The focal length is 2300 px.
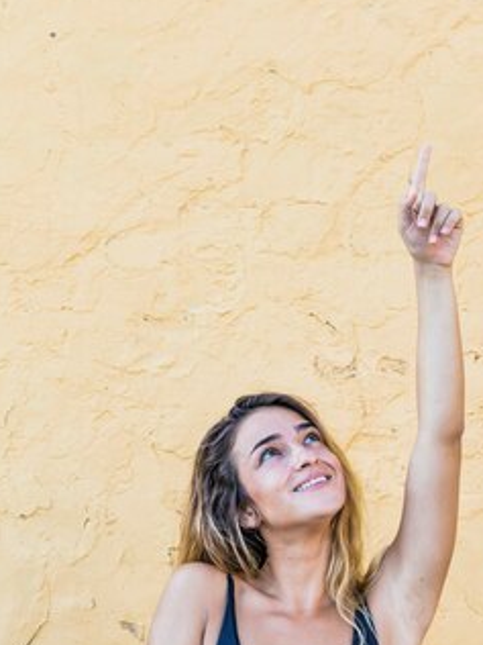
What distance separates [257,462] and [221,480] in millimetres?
71

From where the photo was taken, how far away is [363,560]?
349 cm

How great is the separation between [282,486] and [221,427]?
176mm

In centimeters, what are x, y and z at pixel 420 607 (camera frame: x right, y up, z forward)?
(25, -40, 319)

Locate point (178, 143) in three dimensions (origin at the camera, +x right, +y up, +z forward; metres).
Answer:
(-0.11, 0.30, 3.93)

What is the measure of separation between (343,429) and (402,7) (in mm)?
735

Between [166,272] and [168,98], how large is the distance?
0.30m

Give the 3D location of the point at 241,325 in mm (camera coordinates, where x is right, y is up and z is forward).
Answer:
(0, -5, 3893)

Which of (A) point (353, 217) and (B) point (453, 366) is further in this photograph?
(A) point (353, 217)

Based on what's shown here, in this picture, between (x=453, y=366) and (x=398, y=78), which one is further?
(x=398, y=78)

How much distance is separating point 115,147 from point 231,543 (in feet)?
3.15

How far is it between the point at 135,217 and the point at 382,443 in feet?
1.87

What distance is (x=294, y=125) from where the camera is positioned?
3932 mm

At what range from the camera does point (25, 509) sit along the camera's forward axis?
386 cm

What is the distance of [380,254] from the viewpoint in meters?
3.91

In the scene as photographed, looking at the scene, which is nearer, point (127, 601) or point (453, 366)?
point (453, 366)

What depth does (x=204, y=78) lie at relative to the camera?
395cm

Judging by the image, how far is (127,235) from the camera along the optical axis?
12.8 feet

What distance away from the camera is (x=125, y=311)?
12.8 feet

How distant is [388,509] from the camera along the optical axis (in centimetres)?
388

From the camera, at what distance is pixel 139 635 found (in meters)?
3.85
